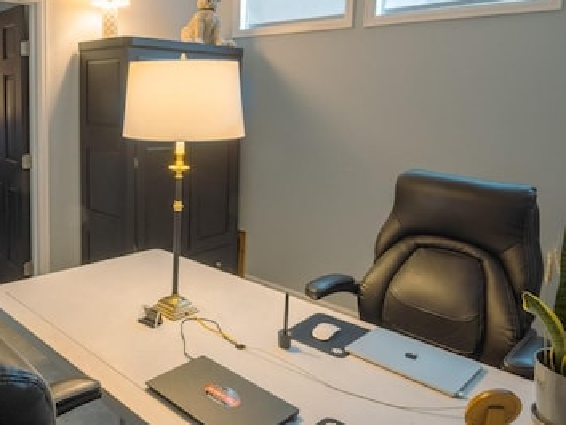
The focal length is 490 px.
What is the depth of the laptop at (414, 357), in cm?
125.3
